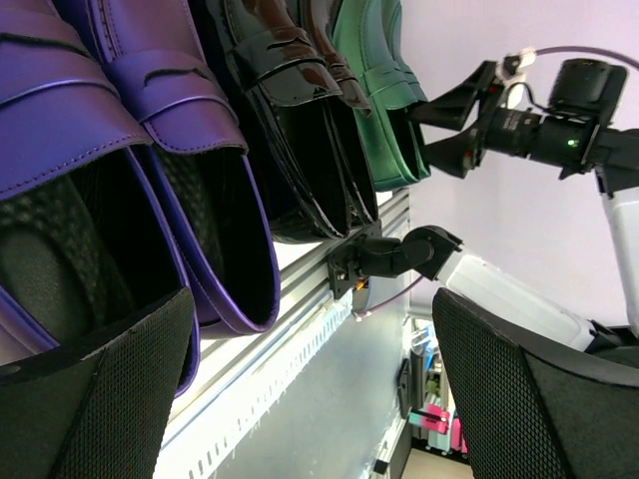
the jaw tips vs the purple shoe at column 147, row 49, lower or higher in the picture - Lower.
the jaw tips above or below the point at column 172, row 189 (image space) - Below.
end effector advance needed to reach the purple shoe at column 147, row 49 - 117 mm.
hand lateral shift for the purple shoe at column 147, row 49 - 82 mm to the left.
